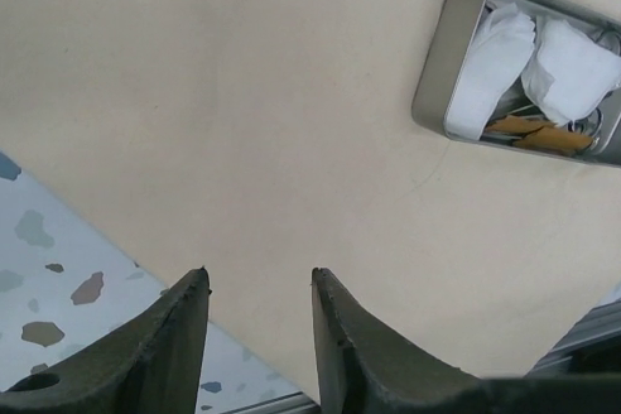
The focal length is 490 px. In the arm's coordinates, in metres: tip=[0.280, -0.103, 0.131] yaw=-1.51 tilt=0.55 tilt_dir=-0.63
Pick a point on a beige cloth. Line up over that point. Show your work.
Beige cloth: pixel (195, 58)
Going straight down, the gripper lands at: (181, 148)
Error right in the image ≈ 0.010 m
Error up in the image ≈ 0.044 m
Image right, in the arm's axes = (cos(yaw), sin(yaw)) = (cos(-1.51), sin(-1.51)) = (0.061, -0.998)
Image up, in the arm's axes = (-sin(yaw), cos(yaw)) = (0.998, 0.061)
Move = error right × image right + error up × image up = 0.010 × (0.061, -0.998) + 0.044 × (0.998, 0.061) = (0.045, -0.007) m
Goal = tip + move = (0.280, -0.103) + (0.045, -0.007) = (0.325, -0.110) m
Length of the move = √(0.045² + (-0.007)²) = 0.046 m
Lined up before the move (within 0.02 m)? 0.046 ≥ 0.02, so no
